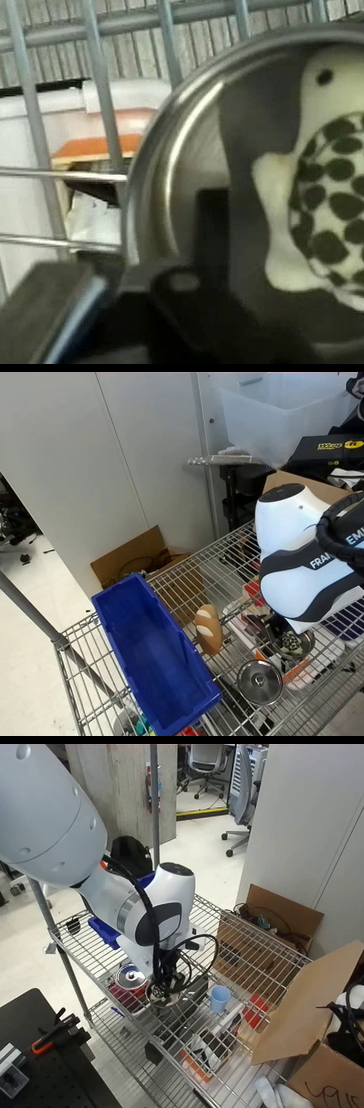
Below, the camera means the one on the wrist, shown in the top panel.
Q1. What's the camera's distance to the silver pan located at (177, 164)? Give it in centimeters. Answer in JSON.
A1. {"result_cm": 18.9}

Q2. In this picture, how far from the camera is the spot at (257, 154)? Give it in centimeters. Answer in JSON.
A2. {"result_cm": 18.8}

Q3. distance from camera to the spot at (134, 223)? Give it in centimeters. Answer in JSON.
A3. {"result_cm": 19.0}

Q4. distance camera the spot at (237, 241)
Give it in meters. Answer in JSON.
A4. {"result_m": 0.192}

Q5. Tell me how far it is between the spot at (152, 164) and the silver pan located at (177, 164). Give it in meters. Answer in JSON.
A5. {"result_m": 0.007}

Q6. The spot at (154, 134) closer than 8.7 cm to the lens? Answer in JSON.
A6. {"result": false}

